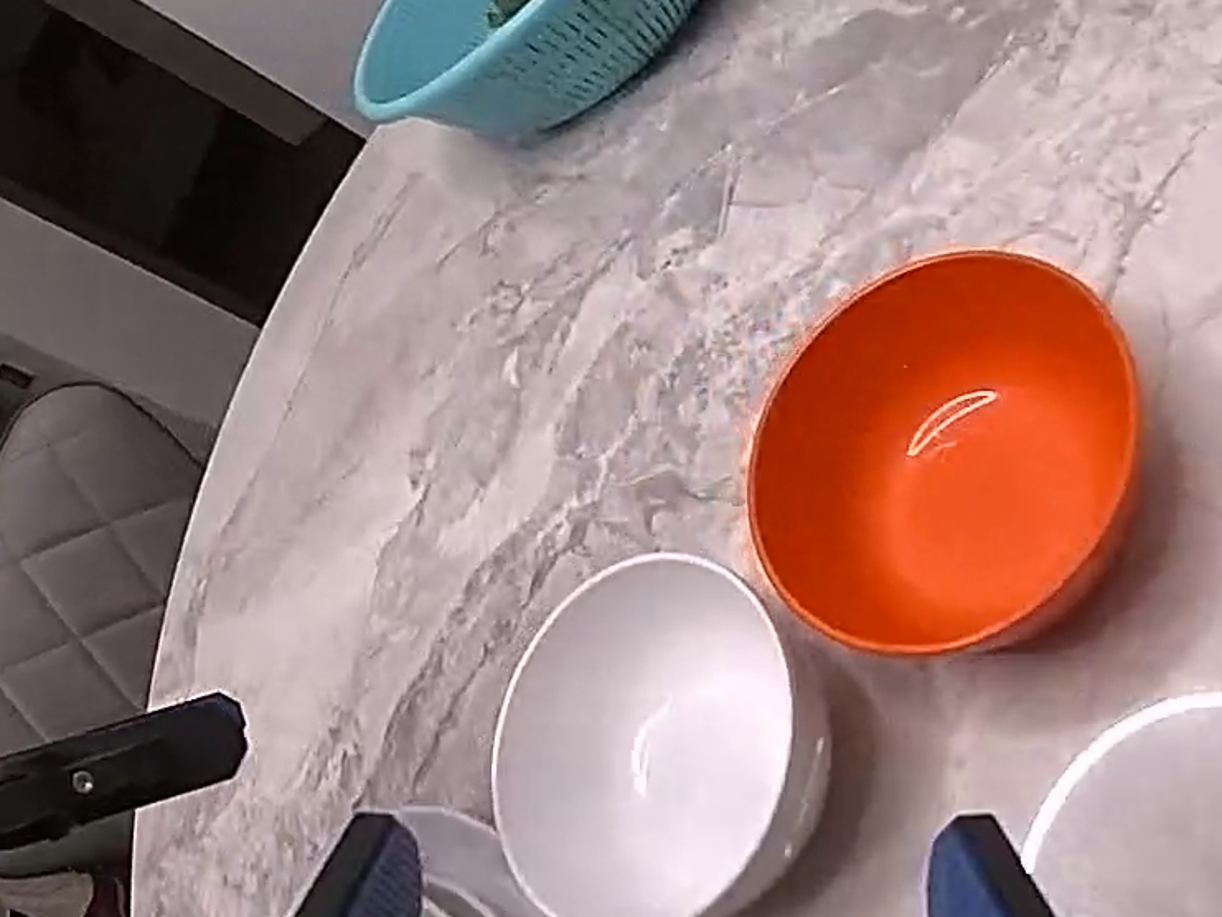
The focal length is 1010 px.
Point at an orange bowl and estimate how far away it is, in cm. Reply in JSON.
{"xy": [945, 454], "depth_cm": 28.3}
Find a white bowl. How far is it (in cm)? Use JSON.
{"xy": [662, 744], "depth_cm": 33.1}
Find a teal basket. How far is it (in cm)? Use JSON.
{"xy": [561, 30], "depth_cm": 42.1}
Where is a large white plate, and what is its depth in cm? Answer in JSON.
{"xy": [460, 848], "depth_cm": 34.5}
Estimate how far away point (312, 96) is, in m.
1.226
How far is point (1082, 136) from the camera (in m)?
0.297
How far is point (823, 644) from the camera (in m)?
0.302
